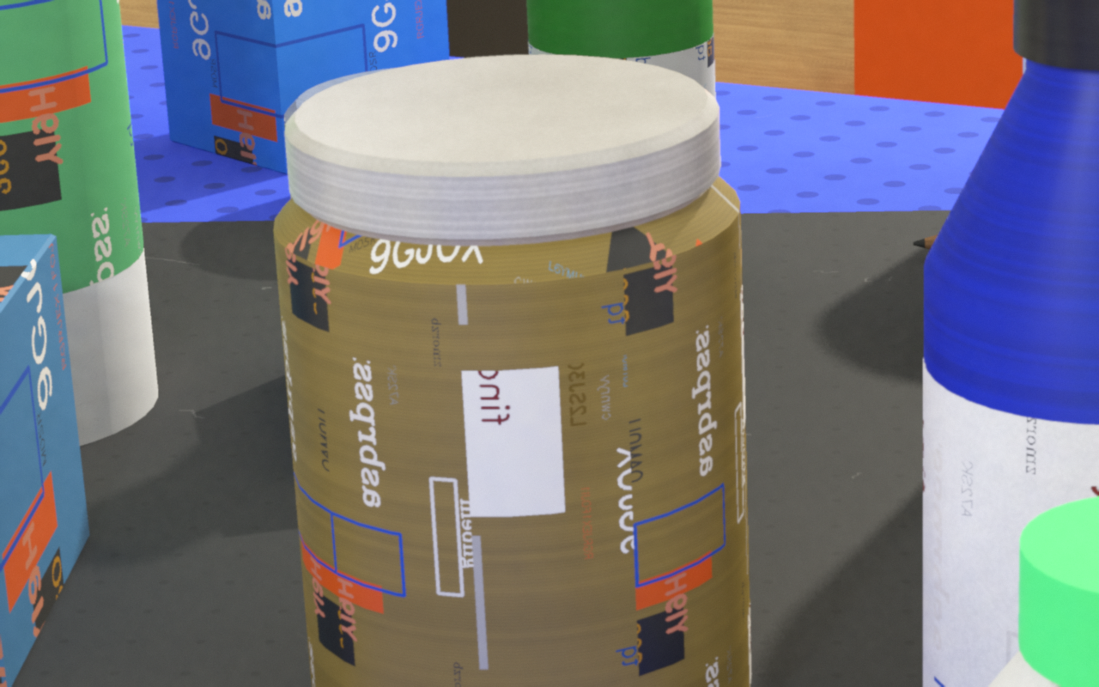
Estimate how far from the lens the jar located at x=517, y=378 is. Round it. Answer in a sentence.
The jar located at x=517, y=378 is at a depth of 47 cm.
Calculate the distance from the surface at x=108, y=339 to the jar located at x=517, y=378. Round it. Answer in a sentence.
The straight-line distance between the surface at x=108, y=339 and the jar located at x=517, y=378 is 24 cm.
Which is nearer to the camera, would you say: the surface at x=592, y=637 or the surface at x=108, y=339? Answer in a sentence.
Weighing the surface at x=592, y=637 against the surface at x=108, y=339 for camera distance, the nearer is the surface at x=592, y=637.
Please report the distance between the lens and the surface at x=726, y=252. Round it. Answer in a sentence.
The z-distance from the camera to the surface at x=726, y=252 is 49 cm.
